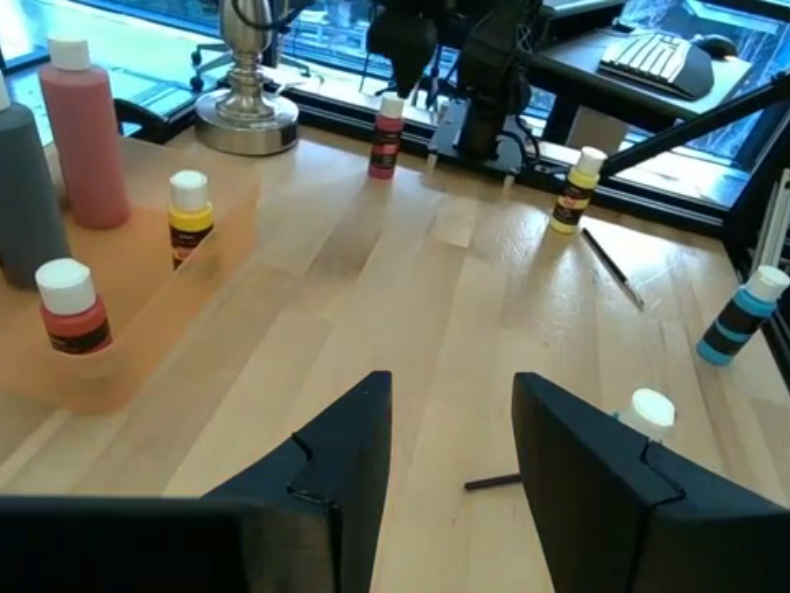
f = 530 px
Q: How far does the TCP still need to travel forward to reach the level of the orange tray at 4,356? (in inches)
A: 7.5 inches.
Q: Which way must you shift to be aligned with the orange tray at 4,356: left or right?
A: Left.
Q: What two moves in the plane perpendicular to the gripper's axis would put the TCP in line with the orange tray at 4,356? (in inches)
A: 9.9 inches left, 3.3 inches down.
